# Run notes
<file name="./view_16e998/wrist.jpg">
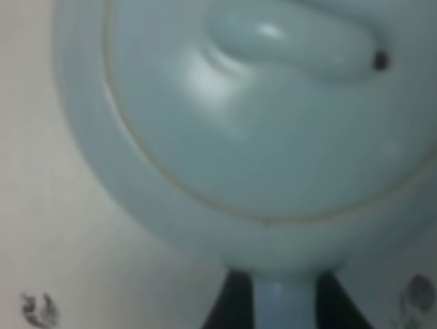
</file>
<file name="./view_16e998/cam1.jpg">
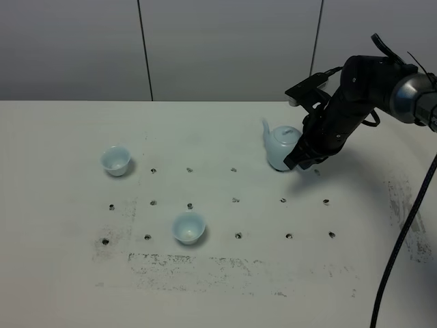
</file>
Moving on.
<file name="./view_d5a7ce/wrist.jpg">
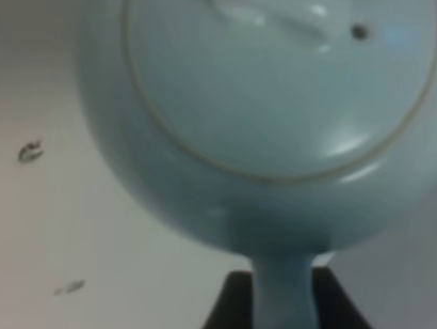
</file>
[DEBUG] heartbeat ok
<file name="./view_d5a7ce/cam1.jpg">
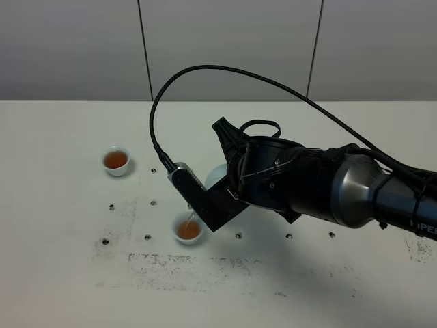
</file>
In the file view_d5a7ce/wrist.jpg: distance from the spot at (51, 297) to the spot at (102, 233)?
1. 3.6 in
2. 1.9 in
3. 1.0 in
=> 2.
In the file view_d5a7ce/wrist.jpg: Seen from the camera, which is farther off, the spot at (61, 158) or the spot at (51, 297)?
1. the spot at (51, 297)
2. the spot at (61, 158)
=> 1.
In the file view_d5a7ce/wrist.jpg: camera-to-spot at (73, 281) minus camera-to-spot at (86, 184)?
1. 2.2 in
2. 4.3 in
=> 1.
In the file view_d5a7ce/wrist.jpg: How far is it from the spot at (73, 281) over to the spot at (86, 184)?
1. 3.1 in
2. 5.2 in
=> 1.
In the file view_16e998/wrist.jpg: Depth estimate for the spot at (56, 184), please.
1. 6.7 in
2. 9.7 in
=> 1.
